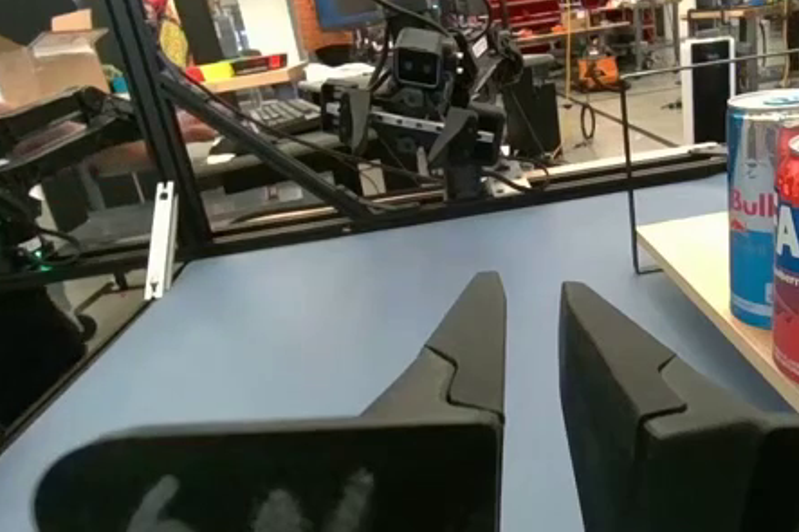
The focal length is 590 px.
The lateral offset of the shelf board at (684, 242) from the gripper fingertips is 16 cm right.
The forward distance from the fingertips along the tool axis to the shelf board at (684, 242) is 35 cm.
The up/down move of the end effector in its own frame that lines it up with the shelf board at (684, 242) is 14 cm down.
